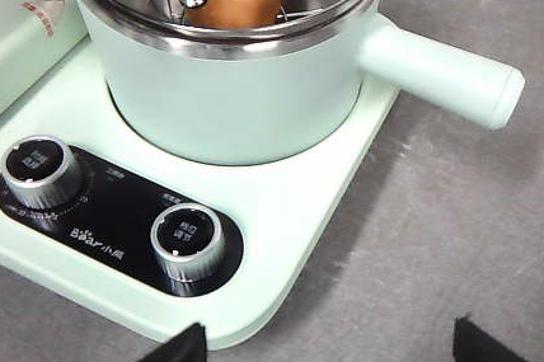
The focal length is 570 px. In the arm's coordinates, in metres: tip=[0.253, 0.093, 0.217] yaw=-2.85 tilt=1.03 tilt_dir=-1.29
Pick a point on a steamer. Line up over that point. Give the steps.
Steamer: pixel (244, 78)
Going straight down, the gripper lands: below the image
Offset right in the image ≈ -0.039 m
Offset up in the image ≈ 0.153 m
Image right, in the arm's axes = (cos(yaw), sin(yaw)) = (cos(-2.85), sin(-2.85)) = (-0.958, -0.287)
Image up, in the arm's axes = (-sin(yaw), cos(yaw)) = (0.287, -0.958)
Move = offset right × image right + offset up × image up = -0.039 × (-0.958, -0.287) + 0.153 × (0.287, -0.958) = (0.081, -0.135) m
Target = tip + move = (0.253, 0.093) + (0.081, -0.135) = (0.334, -0.042) m
Length of the move = √(0.081² + (-0.135)²) = 0.157 m
Lined up before the move (within 0.02 m)? 0.157 ≥ 0.02, so no
